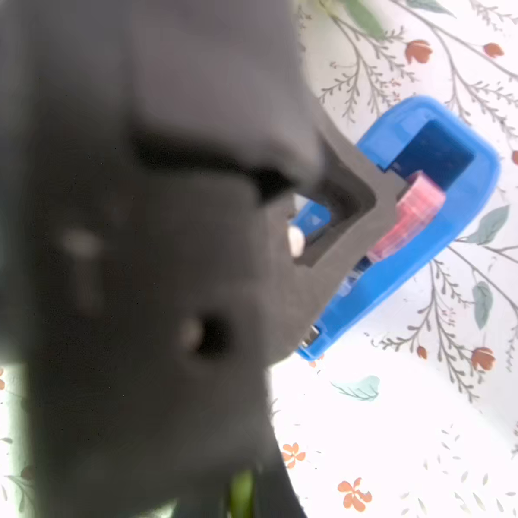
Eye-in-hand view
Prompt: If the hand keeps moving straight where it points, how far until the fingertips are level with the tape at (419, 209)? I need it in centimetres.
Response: Approximately 4.2 cm.

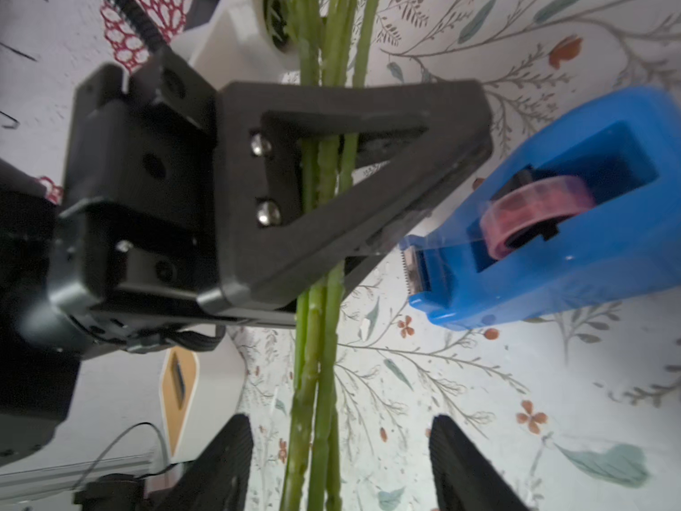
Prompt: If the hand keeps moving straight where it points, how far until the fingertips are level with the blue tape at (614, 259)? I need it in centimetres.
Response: Approximately 2.4 cm.

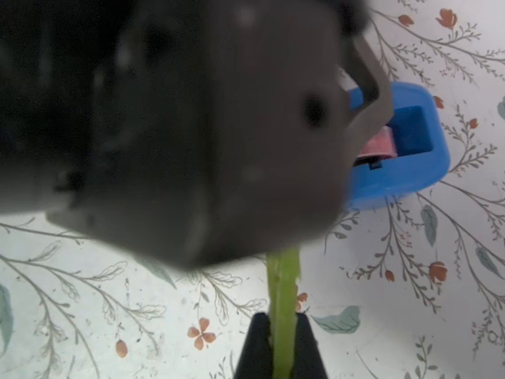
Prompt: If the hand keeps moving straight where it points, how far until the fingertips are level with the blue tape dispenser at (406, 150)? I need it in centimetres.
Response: Approximately 7.8 cm.

